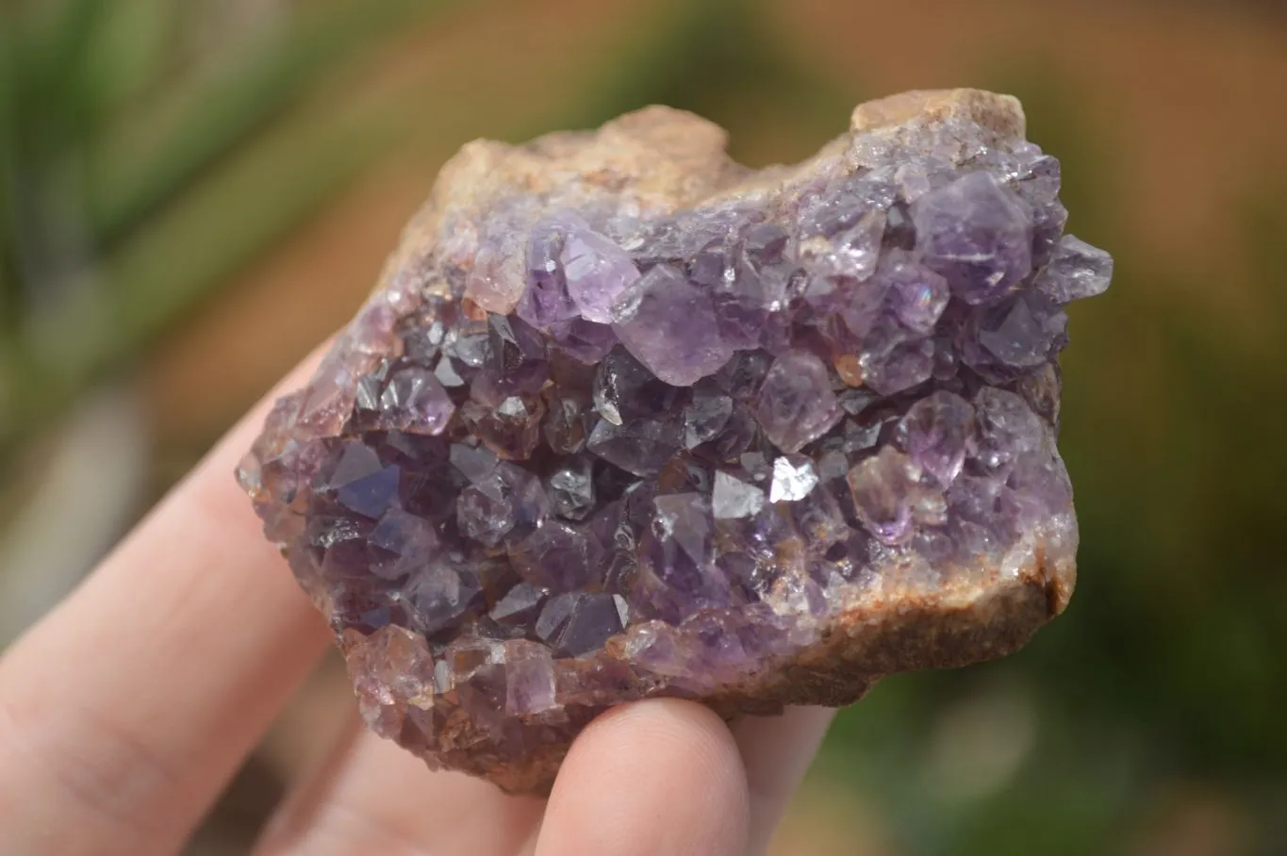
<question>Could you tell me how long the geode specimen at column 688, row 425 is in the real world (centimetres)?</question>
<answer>roughly 6.8 cm</answer>
